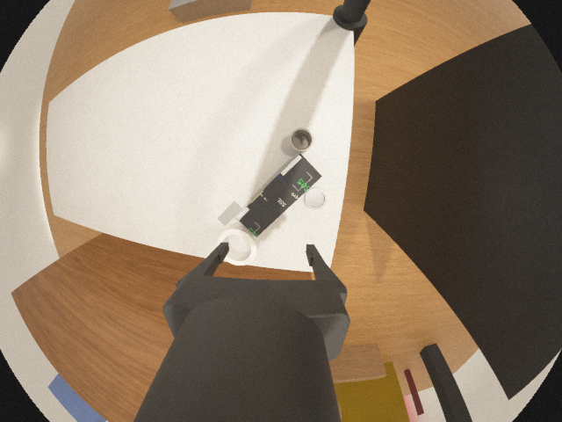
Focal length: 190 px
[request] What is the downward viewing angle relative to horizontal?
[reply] 72 deg
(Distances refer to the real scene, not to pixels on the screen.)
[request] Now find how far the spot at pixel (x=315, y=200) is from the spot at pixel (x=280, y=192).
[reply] 0.103 metres
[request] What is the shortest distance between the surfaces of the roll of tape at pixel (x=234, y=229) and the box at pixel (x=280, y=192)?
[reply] 0.017 metres
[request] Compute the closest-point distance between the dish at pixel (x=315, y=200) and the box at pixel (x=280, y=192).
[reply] 0.012 metres
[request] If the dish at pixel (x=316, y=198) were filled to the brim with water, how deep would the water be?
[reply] 0.010 metres
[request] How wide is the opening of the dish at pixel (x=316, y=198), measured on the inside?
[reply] 0.042 metres
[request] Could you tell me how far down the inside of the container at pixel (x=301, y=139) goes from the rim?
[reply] 0.050 metres
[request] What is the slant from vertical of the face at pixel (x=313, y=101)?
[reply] 90 deg
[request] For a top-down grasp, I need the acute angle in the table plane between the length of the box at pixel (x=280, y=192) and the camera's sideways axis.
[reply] 45 deg
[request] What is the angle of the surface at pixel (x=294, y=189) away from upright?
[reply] 90 deg
